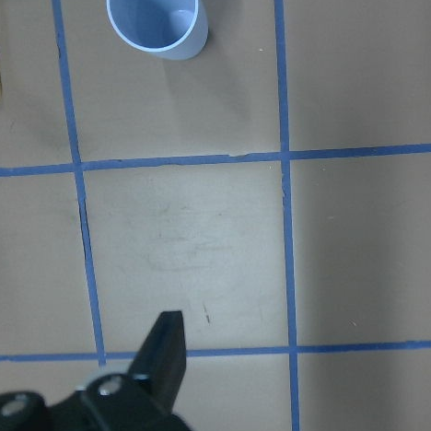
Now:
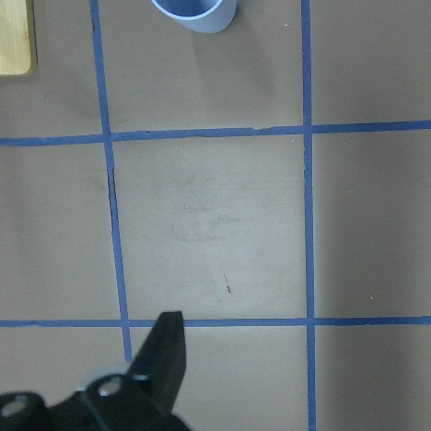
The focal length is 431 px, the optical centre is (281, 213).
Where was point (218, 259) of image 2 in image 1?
[196, 289]
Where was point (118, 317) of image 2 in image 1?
[94, 350]
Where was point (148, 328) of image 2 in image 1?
[126, 360]
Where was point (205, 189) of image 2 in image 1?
[181, 218]
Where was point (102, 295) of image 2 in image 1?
[77, 328]
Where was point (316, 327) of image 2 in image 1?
[298, 355]
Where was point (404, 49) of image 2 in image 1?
[382, 73]
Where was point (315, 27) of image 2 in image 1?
[290, 51]
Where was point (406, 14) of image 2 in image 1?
[383, 37]
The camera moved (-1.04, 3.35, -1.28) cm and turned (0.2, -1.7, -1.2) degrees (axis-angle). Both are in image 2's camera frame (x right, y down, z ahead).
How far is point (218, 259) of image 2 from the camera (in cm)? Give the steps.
Same point in image 1: (196, 289)
Lens distortion: small
Without the rotation = (196, 289) rotated by (-0.2, 1.7, 1.2) degrees = (208, 288)
Shift in y = 288 - 259 = 29 px
Pixels from centre = 288 - 213 = 75 px
Depth = (focal length * move down - pixels from centre * move ahead) / shift = (431 * 3.35 - 75 * (-1.28)) / 29 = (1443.85 - (-96)) / 29 = 1539.85 / 29 = 53.1 cm
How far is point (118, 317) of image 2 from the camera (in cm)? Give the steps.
Same point in image 1: (94, 350)
Lens distortion: small
Without the rotation = (94, 350) rotated by (-0.2, 1.7, 1.2) degrees = (106, 346)
Shift in y = 346 - 317 = 29 px
Pixels from centre = 346 - 213 = 133 px
Depth = (focal length * move down - pixels from centre * move ahead) / shift = (431 * 3.35 - 133 * (-1.28)) / 29 = (1443.85 - (-170.24)) / 29 = 1614.09 / 29 = 55.7 cm
